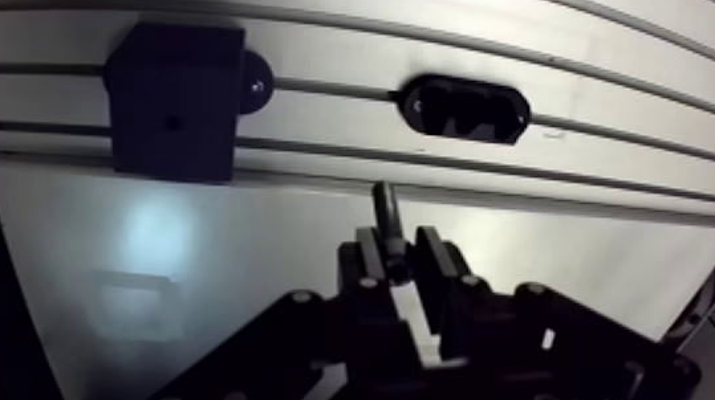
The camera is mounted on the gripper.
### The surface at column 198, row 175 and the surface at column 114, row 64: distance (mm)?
84 mm

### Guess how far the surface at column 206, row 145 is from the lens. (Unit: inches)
11.2 in

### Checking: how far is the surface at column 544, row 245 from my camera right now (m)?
0.462 m

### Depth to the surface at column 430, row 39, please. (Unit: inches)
13.5 in

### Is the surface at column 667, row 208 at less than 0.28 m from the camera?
no

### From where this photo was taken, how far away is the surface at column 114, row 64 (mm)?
247 mm

